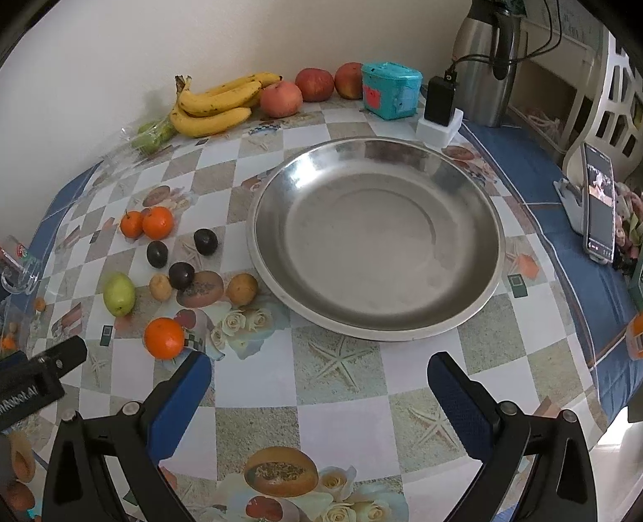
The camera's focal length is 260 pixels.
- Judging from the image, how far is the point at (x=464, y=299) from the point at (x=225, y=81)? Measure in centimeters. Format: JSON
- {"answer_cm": 58.0}
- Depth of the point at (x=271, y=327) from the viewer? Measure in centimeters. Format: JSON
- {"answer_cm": 20.1}
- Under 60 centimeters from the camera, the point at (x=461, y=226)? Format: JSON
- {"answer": true}
